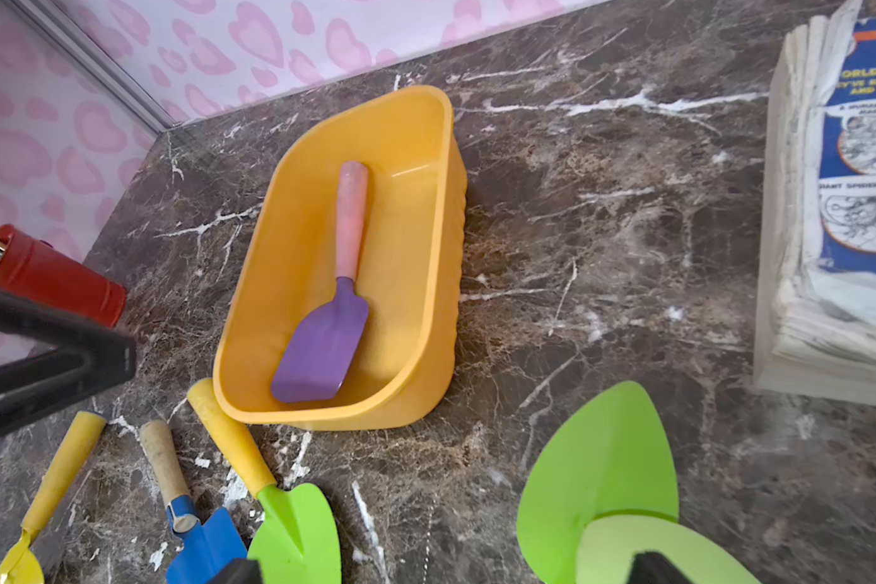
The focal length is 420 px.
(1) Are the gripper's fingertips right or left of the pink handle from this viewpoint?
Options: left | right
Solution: right
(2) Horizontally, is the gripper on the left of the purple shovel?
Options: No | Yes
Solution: No
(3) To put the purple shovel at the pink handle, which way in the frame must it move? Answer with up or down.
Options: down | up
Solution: up
